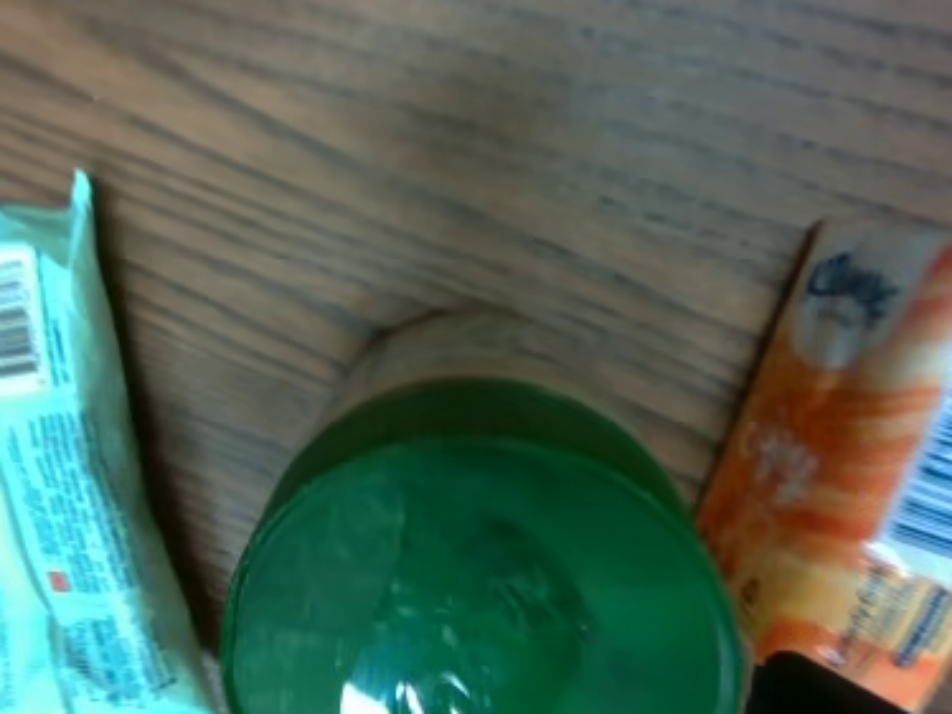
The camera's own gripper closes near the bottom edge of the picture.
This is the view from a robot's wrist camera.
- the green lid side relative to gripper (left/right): right
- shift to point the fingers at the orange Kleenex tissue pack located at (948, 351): 8.3cm to the right, 2.8cm up
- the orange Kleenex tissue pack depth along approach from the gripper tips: 3.7cm
